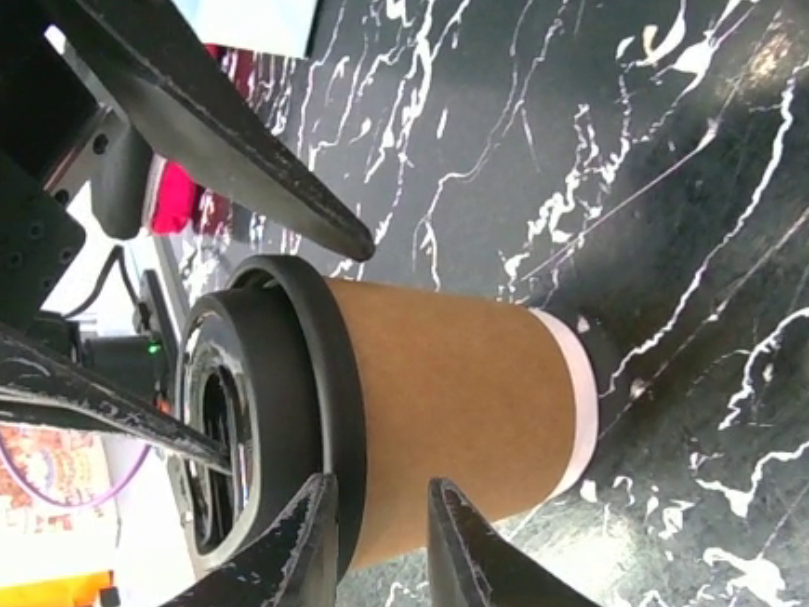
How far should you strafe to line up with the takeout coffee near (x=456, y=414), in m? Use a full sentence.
Laterally, the takeout coffee near (x=456, y=414) lies away from the gripper tips by 0.018 meters right.
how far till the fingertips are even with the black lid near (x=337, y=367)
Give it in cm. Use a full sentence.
The fingertips would draw level with the black lid near (x=337, y=367) after a forward move of 2.2 centimeters.
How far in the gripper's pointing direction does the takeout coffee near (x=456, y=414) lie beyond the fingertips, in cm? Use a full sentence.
The approach depth from the fingertips to the takeout coffee near (x=456, y=414) is about 2.8 centimeters.
